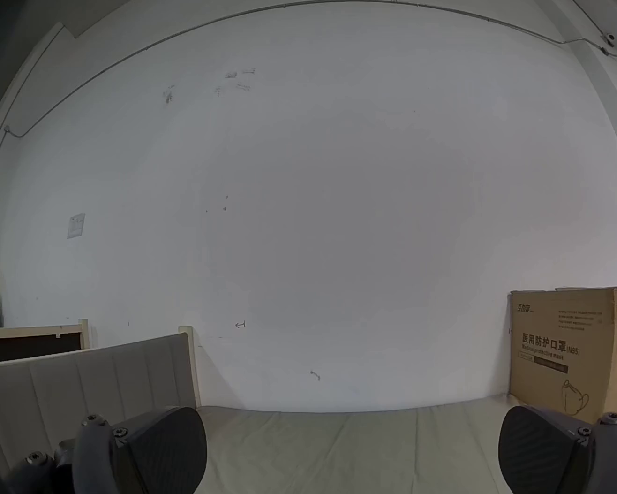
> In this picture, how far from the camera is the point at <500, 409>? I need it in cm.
73.1
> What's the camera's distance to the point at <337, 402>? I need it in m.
1.017
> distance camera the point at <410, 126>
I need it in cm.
120.4
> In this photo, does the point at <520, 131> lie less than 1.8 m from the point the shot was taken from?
yes
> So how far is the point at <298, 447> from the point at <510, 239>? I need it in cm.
127.3
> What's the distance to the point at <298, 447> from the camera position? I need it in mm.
708
